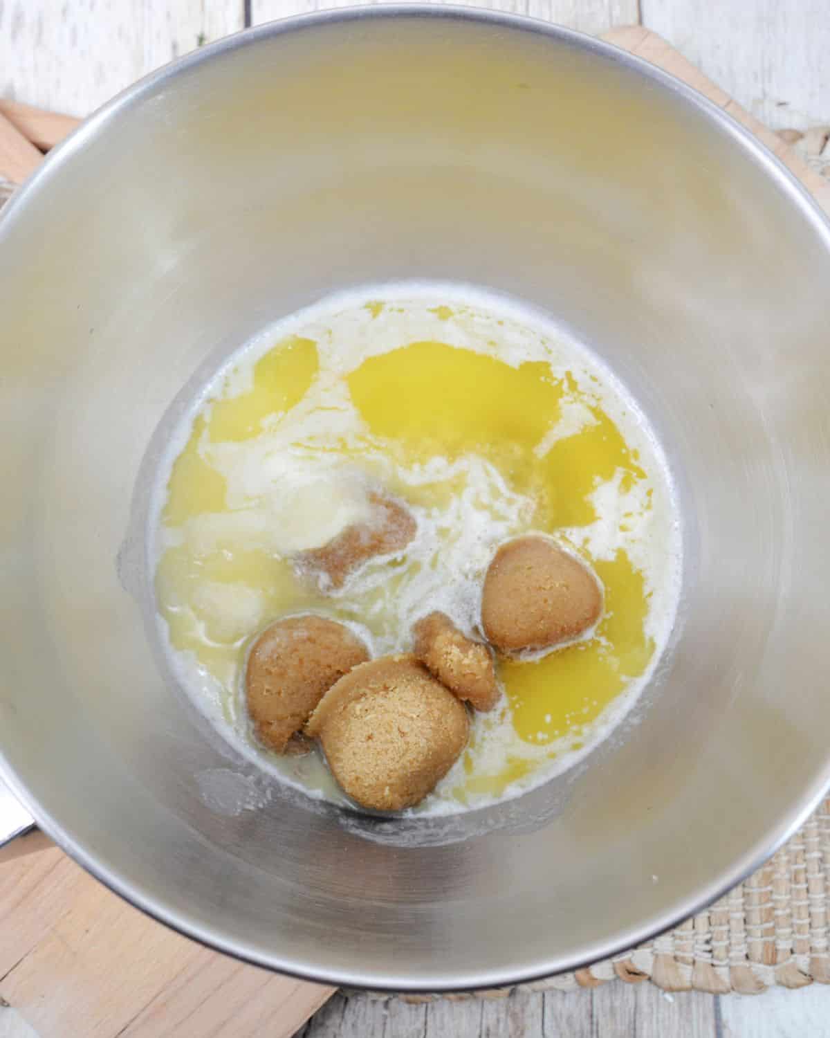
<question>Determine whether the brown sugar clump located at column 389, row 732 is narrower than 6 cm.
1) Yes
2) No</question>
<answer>1</answer>
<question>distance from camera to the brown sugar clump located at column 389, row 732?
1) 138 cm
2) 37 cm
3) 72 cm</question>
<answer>2</answer>
